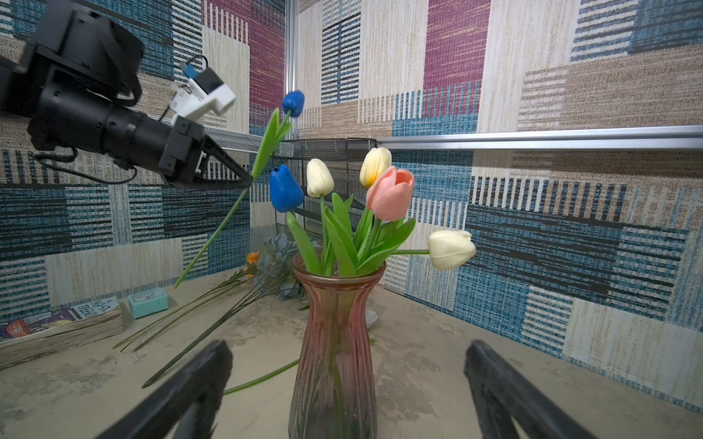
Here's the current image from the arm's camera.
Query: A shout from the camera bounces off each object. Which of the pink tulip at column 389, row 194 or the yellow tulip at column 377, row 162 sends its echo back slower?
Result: the yellow tulip
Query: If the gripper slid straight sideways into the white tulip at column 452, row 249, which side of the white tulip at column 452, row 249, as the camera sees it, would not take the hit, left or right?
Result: right
